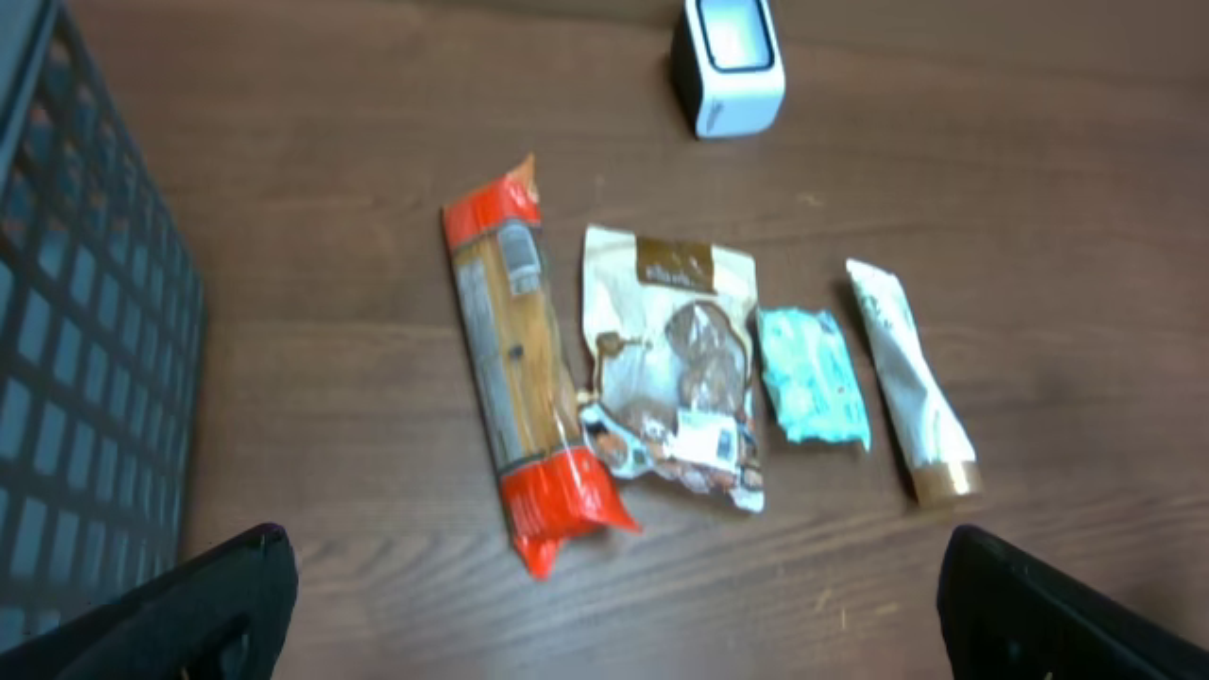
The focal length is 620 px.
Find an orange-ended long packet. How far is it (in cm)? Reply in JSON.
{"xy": [520, 386], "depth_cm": 42.0}
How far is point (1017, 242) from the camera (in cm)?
63.8
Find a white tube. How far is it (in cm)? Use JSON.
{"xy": [909, 386], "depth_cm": 49.4}
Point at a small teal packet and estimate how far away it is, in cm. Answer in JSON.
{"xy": [813, 378], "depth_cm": 49.0}
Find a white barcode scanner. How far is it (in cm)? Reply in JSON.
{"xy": [730, 65], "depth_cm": 57.1}
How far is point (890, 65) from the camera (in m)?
0.72
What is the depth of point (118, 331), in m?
0.28
